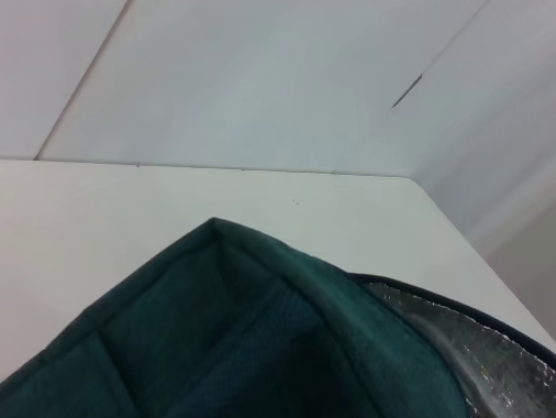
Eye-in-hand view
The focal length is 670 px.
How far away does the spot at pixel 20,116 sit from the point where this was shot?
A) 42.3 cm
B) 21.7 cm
A

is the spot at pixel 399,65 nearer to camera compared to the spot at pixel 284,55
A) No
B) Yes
A

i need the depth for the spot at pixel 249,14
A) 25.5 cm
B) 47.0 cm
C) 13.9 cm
B

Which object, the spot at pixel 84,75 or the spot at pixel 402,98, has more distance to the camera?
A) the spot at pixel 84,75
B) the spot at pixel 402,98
B

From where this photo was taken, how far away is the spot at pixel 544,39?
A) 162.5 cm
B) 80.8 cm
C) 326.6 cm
B

